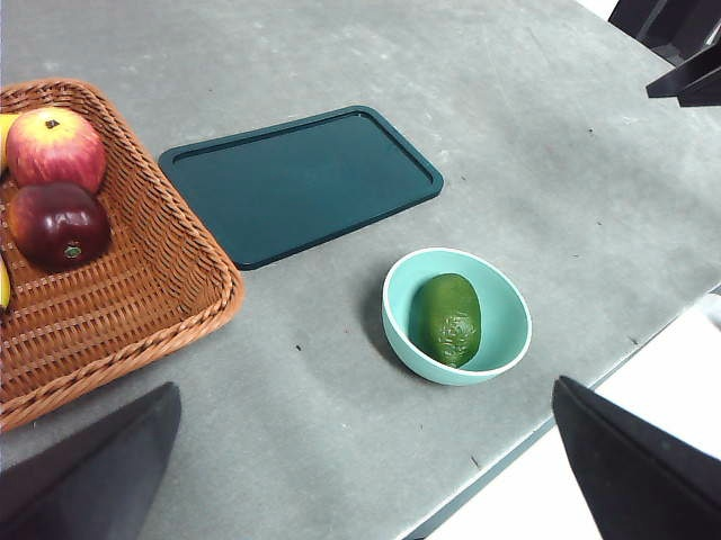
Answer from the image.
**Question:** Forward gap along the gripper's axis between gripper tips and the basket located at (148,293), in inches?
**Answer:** 10.2 inches from the fingertips.

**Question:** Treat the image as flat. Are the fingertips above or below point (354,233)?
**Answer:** The fingertips appear below point (354,233) in the image.

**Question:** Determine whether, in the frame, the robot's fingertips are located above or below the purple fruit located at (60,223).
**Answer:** The robot's fingertips appear below the purple fruit located at (60,223) in the frame.

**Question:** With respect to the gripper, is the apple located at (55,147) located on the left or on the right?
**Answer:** That's left.

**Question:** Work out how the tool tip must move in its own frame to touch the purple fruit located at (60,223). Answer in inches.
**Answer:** Go 8.4 inches left, 0.9 inches down and 9.4 inches forward.

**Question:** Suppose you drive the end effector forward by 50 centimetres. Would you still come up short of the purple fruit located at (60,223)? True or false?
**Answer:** False

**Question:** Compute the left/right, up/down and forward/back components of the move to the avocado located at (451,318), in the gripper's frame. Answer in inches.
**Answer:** Using the gripper's own axes, the move from the fingertips to the avocado located at (451,318) is 2.5 inches right, 4.1 inches down and 10.0 inches forward.

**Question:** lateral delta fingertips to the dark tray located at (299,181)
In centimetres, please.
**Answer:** I'd say 7.2 centimetres left.

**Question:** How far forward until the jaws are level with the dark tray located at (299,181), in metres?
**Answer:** It's 0.411 metres.

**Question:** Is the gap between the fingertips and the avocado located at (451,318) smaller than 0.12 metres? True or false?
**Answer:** False

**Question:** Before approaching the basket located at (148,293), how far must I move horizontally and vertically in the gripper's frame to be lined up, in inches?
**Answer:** To center the basket located at (148,293) on the tool axis, the gripper moves 6.7 inches left and 3.3 inches down.

